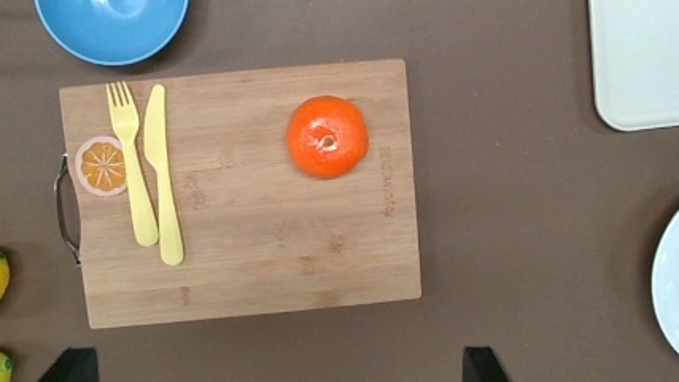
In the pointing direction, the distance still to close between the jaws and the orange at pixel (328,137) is 37.6 centimetres.
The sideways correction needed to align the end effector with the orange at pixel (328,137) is 1.5 centimetres to the right.
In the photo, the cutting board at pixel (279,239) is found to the left of the gripper.
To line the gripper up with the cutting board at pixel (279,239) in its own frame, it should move 3.2 centimetres to the left and 8.5 centimetres down.
